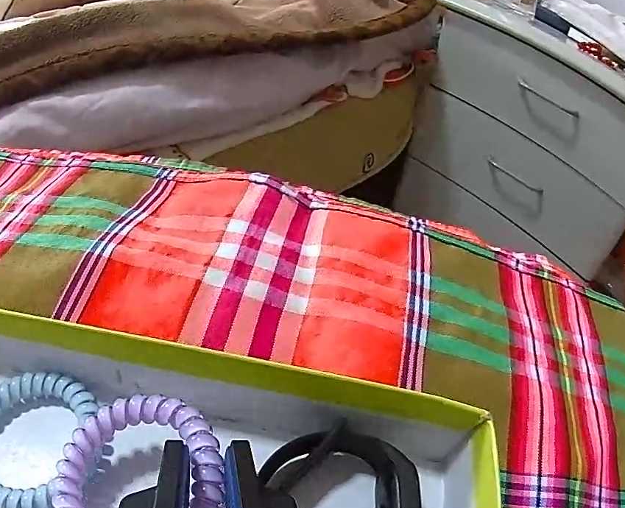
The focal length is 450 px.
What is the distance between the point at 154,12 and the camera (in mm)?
454

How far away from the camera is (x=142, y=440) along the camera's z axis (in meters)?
0.13

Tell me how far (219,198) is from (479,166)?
608mm

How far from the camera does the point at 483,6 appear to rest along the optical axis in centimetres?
59.8

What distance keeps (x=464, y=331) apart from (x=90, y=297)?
0.512 feet

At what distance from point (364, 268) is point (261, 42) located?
367 millimetres

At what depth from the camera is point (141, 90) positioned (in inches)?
16.33

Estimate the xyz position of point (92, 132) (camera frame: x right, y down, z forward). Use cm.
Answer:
(-20.5, -12.6, 39.5)

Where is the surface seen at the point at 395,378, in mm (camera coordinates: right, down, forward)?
(32, 45, 164)

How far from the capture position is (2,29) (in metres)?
0.57

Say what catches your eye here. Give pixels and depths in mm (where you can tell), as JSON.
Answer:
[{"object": "grey nightstand", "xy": [545, 135], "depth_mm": 613}, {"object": "purple coil hair tie", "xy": [125, 430]}, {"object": "black band", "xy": [390, 496]}, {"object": "cloth", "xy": [280, 275], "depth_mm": 187}, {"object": "brown blanket", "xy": [59, 40], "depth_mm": 396}, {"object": "blue coil hair tie", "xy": [18, 437]}]

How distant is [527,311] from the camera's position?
8.34 inches

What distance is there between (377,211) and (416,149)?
1.946 feet

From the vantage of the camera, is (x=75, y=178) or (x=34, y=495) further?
(x=75, y=178)

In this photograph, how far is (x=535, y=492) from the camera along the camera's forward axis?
143 millimetres

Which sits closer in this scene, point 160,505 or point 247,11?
point 160,505

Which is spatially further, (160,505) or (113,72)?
(113,72)

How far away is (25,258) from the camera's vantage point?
0.17 m
